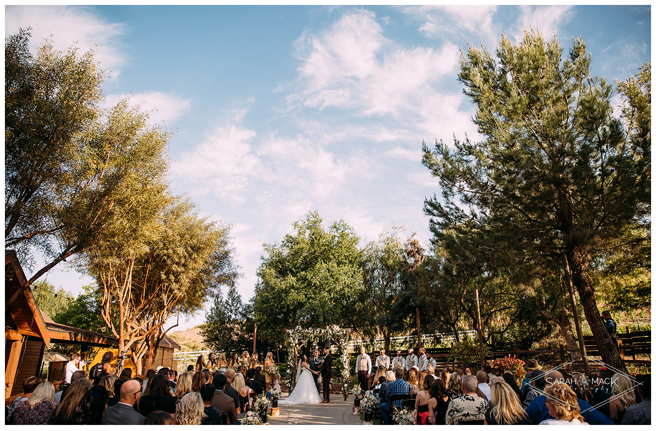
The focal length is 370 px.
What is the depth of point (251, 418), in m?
6.391
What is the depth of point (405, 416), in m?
6.336
